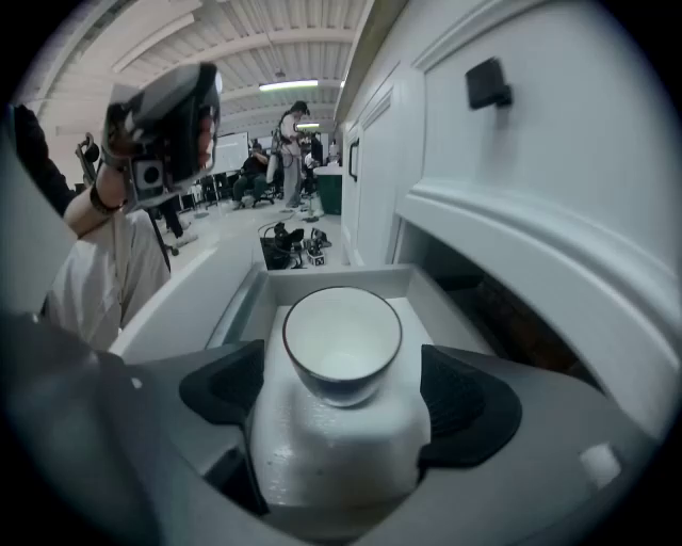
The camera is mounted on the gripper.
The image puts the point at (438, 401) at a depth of 5.4 cm.
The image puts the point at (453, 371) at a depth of 4.6 cm.
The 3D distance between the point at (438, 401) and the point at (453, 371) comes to 2.3 cm.
